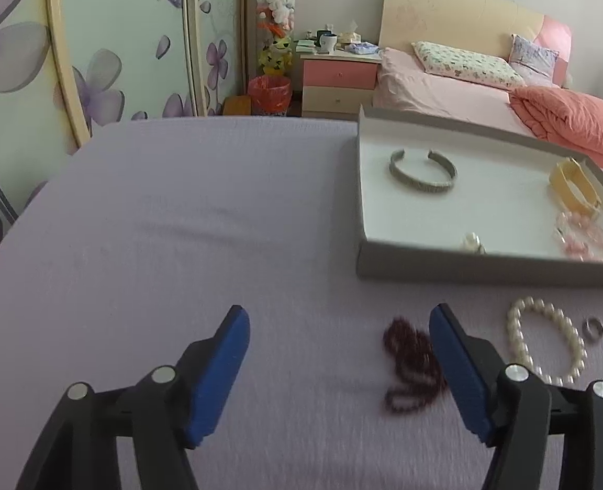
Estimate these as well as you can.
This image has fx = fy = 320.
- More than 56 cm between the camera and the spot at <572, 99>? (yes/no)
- Yes.
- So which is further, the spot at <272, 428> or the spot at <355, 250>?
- The spot at <355, 250>.
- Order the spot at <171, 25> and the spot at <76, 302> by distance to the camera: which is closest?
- The spot at <76, 302>.
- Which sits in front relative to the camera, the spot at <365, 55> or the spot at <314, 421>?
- The spot at <314, 421>.
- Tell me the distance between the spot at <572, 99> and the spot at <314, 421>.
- 152.4 cm.
